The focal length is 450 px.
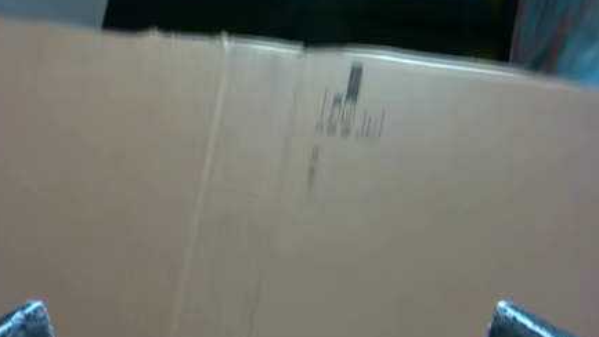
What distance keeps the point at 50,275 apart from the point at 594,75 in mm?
1568

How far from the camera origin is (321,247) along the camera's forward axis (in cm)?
76.2

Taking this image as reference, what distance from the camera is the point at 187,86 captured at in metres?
0.832

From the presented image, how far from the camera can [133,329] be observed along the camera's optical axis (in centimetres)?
80.4

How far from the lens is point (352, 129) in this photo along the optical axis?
2.543 feet

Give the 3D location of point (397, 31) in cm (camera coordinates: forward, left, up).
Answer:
(259.7, -55.5, 78.7)

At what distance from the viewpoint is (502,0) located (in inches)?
99.87

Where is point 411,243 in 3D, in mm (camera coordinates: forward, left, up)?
(739, -178, -121)

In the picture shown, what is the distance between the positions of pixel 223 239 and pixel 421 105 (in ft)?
1.343

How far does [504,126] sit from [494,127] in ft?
0.048

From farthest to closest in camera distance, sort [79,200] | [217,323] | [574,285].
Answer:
[79,200] > [217,323] > [574,285]

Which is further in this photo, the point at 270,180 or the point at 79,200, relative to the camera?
the point at 79,200

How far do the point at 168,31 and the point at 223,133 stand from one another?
87.99 inches

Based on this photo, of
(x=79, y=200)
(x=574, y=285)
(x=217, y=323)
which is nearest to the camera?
(x=574, y=285)

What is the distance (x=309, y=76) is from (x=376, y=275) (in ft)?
1.174

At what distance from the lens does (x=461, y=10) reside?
8.401ft

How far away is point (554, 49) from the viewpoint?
180.1 cm

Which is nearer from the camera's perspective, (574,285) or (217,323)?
(574,285)

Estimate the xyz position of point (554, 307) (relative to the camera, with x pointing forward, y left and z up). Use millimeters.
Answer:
(697, -377, -207)

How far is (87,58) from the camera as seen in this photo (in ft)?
2.885

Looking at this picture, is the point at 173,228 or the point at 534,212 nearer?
the point at 534,212

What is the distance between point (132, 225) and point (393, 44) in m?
2.124

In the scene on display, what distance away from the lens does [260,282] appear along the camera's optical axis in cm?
77.3
